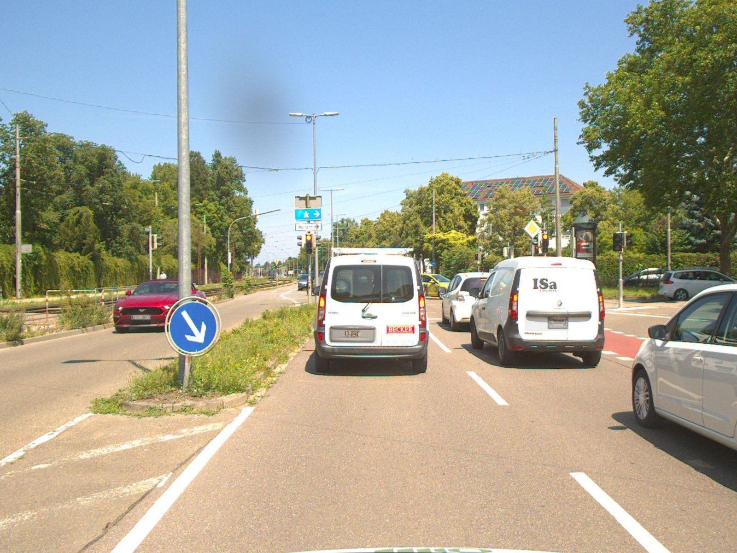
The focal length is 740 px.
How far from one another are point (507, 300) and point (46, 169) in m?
44.0

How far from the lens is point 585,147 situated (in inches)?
1866

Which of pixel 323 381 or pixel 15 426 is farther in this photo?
pixel 323 381

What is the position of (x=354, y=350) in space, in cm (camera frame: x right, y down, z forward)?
(-20, 103, 1101)

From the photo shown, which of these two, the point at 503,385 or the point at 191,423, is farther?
the point at 503,385

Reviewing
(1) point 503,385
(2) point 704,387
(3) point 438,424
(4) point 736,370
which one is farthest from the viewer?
(1) point 503,385

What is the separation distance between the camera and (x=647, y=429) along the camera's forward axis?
24.2 feet

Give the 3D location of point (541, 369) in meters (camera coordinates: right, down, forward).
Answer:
(2.79, 1.43, 11.94)

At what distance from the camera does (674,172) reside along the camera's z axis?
4606cm

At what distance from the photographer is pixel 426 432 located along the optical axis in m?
7.13

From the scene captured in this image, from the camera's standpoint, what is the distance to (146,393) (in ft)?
28.5

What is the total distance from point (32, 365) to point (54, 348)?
327 centimetres

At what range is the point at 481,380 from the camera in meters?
10.6

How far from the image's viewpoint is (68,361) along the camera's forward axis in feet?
45.1

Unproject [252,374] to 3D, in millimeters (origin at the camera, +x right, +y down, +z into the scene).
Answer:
(-1549, 1243, 9977)

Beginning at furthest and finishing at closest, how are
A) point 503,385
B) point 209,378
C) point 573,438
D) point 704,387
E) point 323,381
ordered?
point 323,381
point 503,385
point 209,378
point 573,438
point 704,387

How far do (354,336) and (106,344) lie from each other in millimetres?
8332

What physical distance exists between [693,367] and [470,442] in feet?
6.80

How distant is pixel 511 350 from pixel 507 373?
1.04 meters

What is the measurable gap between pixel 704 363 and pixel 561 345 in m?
5.78

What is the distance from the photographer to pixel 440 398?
920 cm

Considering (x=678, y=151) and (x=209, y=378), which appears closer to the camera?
(x=209, y=378)

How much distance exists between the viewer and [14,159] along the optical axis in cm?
5136
